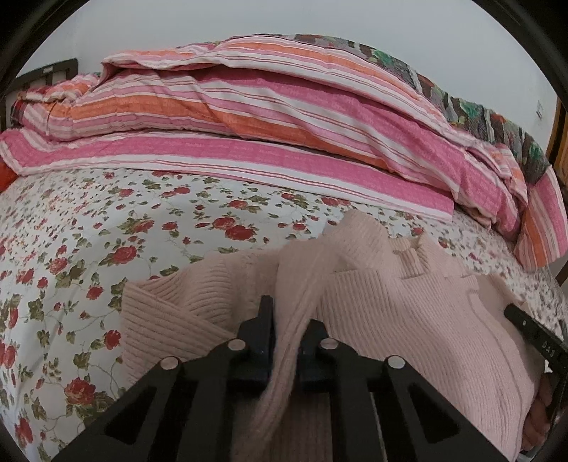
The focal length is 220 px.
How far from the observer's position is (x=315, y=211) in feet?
0.804

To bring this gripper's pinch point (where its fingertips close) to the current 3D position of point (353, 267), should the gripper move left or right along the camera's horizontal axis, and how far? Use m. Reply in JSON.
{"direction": "right", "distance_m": 0.052}

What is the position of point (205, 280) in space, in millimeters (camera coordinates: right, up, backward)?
(-43, -19, -120)

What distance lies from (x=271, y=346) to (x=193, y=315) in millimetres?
46

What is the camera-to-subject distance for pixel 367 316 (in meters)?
0.127

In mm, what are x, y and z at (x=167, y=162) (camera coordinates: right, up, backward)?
(-159, 119, -262)

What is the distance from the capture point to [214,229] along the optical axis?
0.610 feet

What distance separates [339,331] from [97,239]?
207 mm

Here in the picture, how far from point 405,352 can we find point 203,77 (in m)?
0.417

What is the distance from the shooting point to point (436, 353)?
4.29 inches

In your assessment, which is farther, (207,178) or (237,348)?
(207,178)

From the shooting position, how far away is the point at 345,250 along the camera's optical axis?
0.164 metres

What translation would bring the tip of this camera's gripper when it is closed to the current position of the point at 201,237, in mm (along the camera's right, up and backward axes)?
(-66, 43, -44)

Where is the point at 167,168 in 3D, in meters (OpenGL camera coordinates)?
(-0.155, 0.107, -0.256)

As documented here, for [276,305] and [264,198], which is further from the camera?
[264,198]

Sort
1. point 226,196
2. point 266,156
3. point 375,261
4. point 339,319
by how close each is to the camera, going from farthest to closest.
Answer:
point 266,156 > point 226,196 > point 375,261 > point 339,319

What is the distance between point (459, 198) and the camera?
1.115 feet

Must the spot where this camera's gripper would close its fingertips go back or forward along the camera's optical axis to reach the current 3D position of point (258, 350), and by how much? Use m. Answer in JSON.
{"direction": "back", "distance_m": 0.054}

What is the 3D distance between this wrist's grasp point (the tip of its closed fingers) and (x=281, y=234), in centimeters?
8.4

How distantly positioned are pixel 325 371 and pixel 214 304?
69 mm

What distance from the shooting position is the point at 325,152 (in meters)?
0.335

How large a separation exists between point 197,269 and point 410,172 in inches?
14.74

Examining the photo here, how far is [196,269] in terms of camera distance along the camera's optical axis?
12.8 cm

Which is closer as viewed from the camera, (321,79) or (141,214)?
(141,214)

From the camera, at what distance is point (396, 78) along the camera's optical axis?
11.46 inches

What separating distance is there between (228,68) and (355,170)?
264mm

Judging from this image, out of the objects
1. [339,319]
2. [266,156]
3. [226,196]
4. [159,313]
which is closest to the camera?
[159,313]
